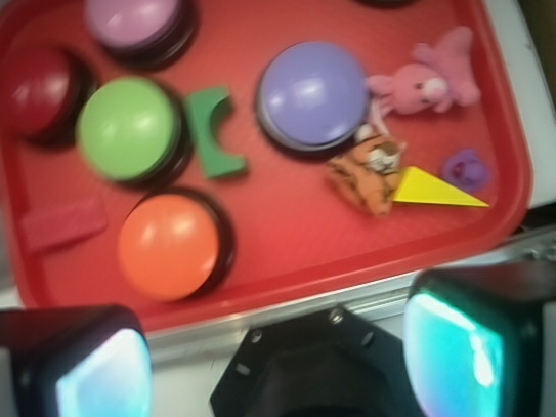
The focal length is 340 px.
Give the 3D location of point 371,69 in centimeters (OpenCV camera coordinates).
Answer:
(7.3, -10.8, 25.9)

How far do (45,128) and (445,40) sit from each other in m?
0.305

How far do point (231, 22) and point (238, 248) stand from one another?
0.181 m

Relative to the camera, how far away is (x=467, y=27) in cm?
24.8

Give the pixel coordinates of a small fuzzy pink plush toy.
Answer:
[427, 80]

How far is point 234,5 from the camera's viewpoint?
0.265m

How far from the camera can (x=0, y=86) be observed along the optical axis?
248 millimetres

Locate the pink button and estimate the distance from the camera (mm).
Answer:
(132,2), 238 mm

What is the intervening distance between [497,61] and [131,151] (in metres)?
0.276

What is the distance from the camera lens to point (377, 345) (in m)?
0.239

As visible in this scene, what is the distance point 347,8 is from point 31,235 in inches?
12.35

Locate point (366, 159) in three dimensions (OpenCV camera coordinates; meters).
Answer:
(0.060, -0.033, 0.229)

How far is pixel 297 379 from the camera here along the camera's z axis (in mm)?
206

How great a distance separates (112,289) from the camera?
271mm

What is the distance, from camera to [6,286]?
278 millimetres

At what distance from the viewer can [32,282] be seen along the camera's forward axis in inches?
10.57
